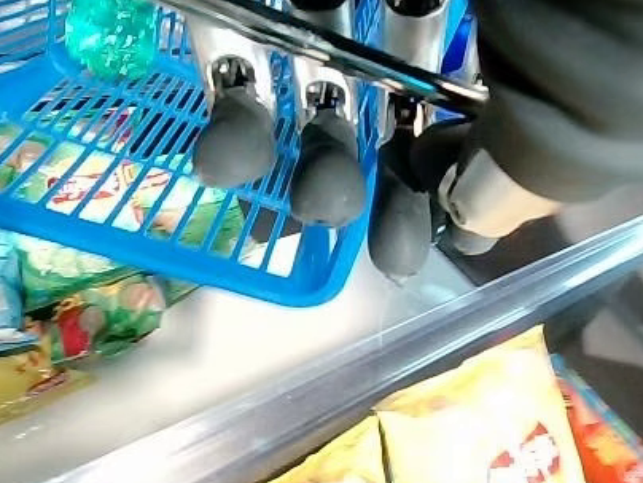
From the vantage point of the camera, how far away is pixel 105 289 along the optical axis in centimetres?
56.1

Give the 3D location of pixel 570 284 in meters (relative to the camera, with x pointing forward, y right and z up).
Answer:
(0.476, 0.240, -0.041)

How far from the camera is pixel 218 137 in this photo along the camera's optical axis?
113 mm

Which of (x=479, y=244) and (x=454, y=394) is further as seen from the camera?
(x=454, y=394)

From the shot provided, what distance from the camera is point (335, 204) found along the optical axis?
4.62 inches

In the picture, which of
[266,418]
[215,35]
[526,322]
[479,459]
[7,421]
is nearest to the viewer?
[215,35]

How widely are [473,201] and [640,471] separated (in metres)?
0.503

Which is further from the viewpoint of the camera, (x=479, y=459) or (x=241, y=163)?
(x=479, y=459)

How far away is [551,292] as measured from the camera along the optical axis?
0.459m

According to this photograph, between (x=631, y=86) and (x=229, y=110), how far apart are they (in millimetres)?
84

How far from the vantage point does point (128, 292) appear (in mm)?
570

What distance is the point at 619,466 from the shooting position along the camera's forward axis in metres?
0.465

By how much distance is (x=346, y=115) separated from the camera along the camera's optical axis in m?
0.139

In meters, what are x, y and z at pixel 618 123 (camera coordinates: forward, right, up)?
(0.065, 0.039, 0.016)

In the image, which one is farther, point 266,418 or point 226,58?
point 266,418

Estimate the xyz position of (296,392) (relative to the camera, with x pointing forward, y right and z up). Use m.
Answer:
(0.315, -0.015, -0.094)

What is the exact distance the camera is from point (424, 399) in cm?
36.6

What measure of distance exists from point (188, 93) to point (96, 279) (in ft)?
1.001

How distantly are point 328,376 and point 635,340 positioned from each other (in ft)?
2.142

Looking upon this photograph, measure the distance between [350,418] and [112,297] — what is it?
1.137 feet

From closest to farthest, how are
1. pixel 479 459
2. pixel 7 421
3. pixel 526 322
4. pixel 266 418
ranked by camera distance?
pixel 266 418
pixel 479 459
pixel 526 322
pixel 7 421

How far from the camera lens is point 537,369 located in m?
0.423

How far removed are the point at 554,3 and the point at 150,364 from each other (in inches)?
24.65
